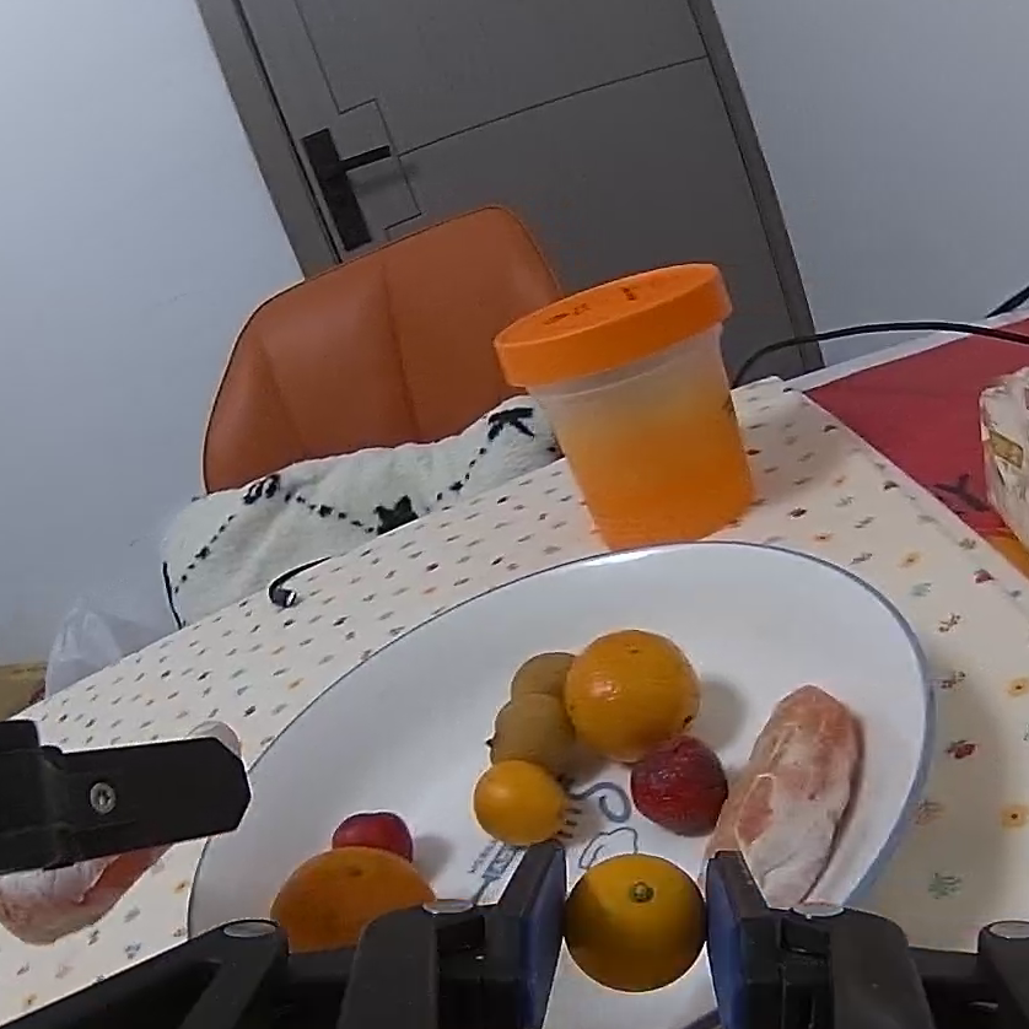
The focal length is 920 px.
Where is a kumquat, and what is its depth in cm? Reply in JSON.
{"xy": [520, 799], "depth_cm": 24.2}
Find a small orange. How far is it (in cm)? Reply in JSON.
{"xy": [630, 924], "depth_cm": 11.9}
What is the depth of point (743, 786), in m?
0.22
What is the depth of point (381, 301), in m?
0.92
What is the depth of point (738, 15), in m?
1.33
